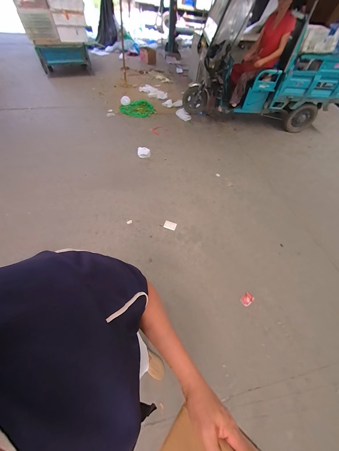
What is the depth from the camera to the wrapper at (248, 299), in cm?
135.6
